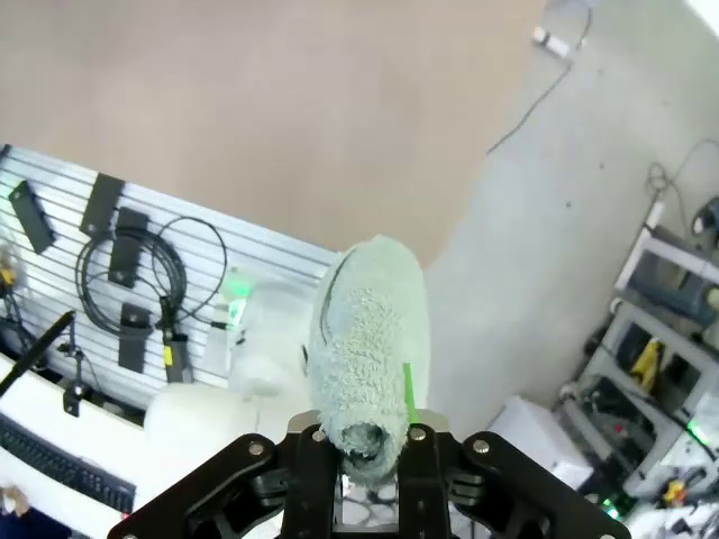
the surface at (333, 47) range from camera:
0.474 m.
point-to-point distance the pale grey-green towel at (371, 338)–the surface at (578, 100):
1.687 m.
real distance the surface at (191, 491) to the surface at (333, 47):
0.528 m.
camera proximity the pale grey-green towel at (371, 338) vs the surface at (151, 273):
The pale grey-green towel at (371, 338).
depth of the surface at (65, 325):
0.593 m.
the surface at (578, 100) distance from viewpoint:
1.367 m.
